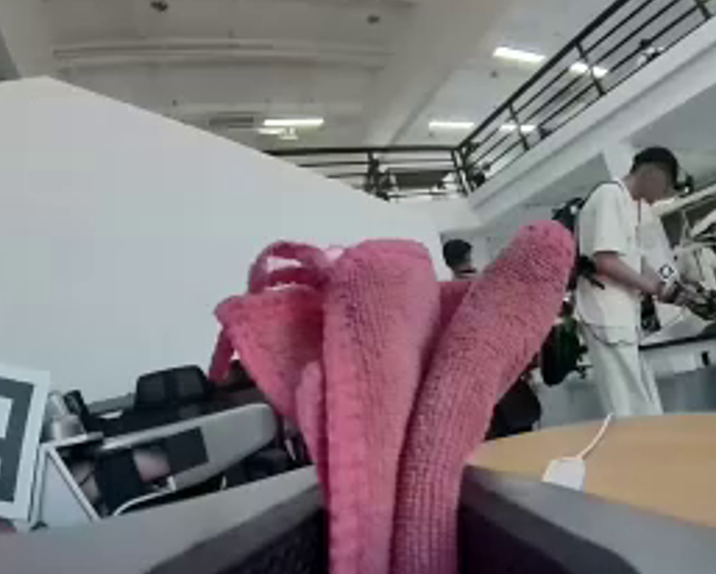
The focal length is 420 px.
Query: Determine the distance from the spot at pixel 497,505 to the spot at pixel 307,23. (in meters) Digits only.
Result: 6.62
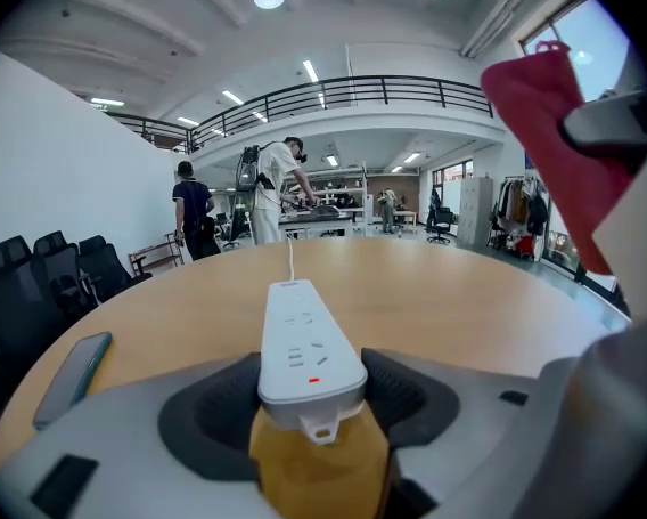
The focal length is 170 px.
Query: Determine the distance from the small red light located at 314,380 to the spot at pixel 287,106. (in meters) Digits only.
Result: 4.94
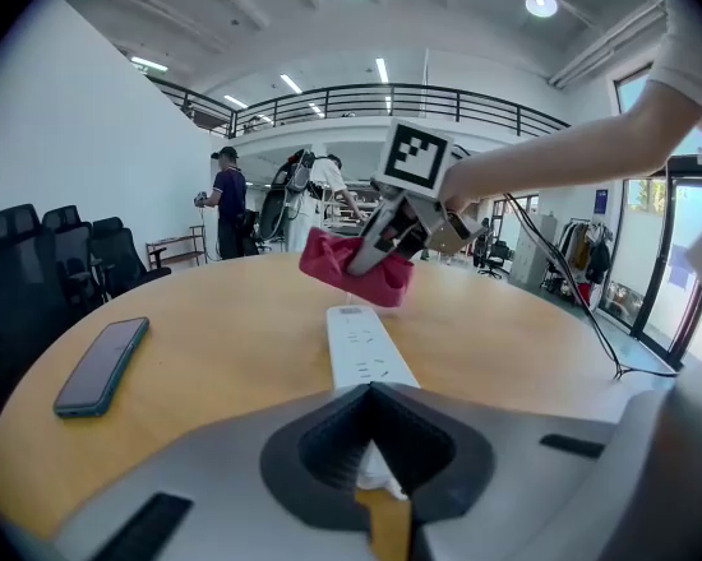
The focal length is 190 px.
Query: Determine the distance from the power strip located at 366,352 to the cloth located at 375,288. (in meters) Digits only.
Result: 0.12
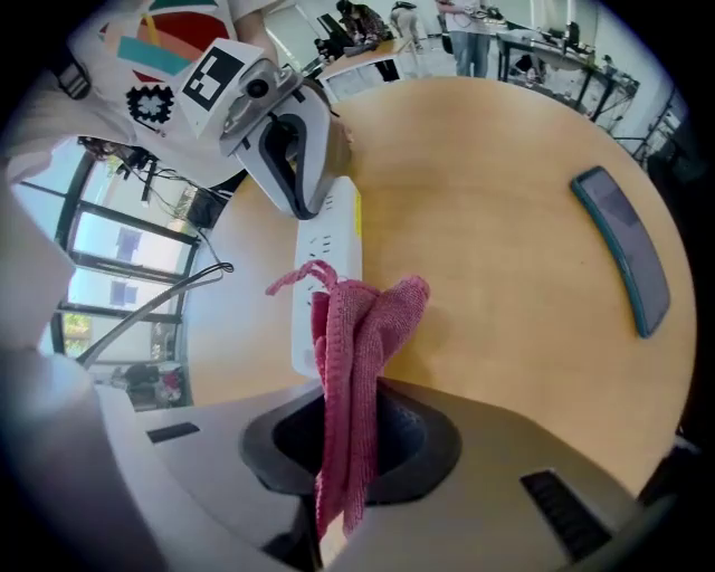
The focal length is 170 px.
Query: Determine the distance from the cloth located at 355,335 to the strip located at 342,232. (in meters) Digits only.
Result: 0.09
